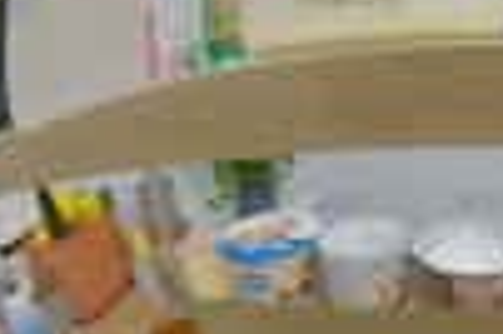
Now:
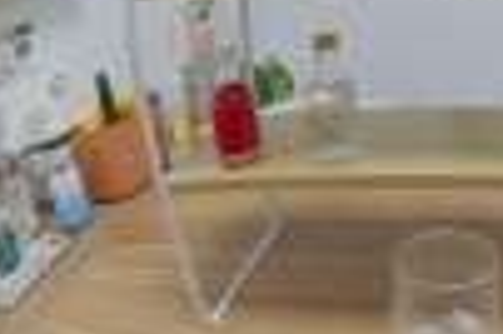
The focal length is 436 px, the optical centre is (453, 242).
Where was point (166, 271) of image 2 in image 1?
out of view
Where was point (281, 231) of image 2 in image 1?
out of view
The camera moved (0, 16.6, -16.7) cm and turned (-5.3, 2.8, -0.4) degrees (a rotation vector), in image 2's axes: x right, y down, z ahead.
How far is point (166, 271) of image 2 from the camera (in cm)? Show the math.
In image 1: out of view, so can't triangulate
Estimated depth ≈ 46.6 cm
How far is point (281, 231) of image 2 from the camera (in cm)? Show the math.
In image 1: out of view, so can't triangulate
Estimated depth ≈ 55.1 cm
